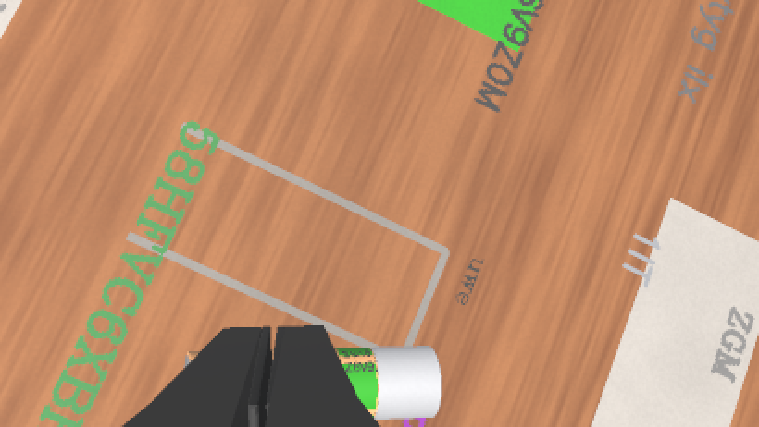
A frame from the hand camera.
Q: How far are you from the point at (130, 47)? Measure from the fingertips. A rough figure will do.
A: 0.08 meters
